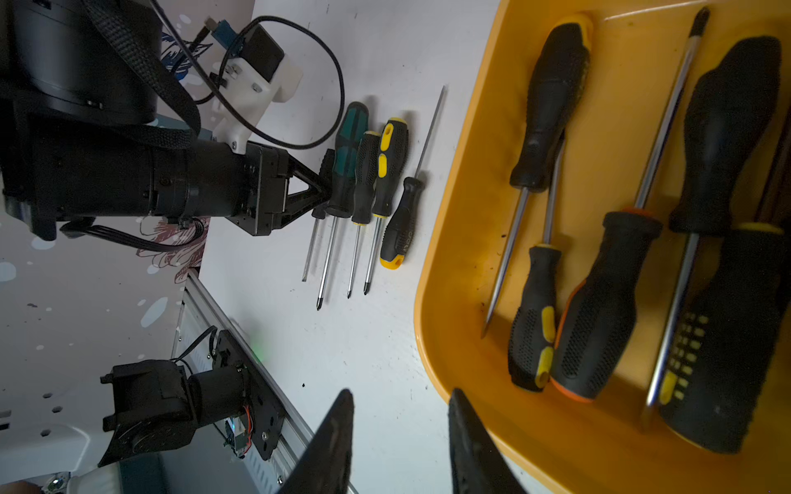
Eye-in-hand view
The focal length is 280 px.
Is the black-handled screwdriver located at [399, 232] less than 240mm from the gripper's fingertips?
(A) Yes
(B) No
A
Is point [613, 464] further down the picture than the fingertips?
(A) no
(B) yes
B
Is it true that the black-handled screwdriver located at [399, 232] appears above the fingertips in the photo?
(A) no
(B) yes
B
